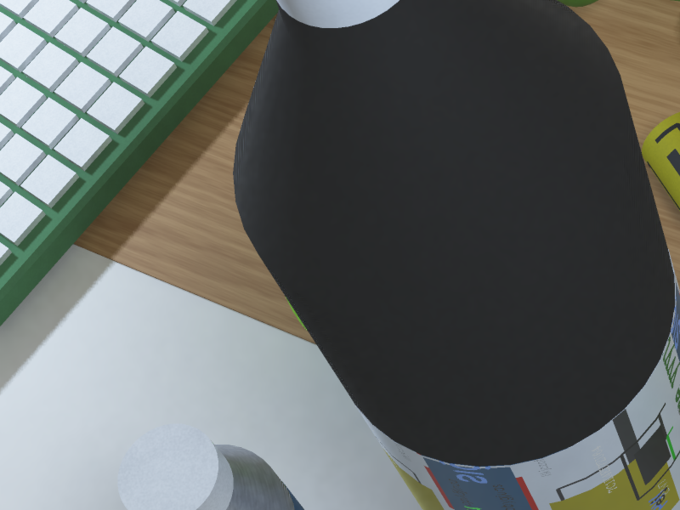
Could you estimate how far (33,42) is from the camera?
0.754 meters

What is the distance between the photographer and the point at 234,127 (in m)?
0.727

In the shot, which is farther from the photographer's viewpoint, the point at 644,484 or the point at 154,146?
the point at 154,146

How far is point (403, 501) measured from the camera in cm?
63.2

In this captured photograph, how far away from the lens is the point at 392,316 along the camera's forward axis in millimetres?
394

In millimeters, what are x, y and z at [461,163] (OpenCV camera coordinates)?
(24, -18, 375)

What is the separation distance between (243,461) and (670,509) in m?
0.124

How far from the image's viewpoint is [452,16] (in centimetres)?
36.7

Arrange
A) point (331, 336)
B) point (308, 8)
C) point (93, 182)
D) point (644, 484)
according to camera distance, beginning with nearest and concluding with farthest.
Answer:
1. point (308, 8)
2. point (331, 336)
3. point (644, 484)
4. point (93, 182)

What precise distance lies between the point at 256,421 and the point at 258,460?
3.94 inches

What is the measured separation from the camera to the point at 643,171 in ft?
1.391

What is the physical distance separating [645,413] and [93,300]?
11.56 inches

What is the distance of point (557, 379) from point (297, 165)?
0.084m

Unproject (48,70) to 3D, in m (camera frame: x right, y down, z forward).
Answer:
(-0.114, -0.072, 0.745)

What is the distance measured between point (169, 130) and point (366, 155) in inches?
14.35

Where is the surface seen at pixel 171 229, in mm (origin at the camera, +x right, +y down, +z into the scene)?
(-63, -9, 712)

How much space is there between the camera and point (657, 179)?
66.4 centimetres

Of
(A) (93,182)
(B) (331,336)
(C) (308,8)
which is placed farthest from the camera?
(A) (93,182)

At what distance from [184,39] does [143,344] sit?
0.404 ft

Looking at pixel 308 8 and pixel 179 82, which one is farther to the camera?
pixel 179 82

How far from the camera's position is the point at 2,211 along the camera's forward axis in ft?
2.350

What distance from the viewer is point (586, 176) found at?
39.0 cm

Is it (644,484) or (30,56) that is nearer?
(644,484)
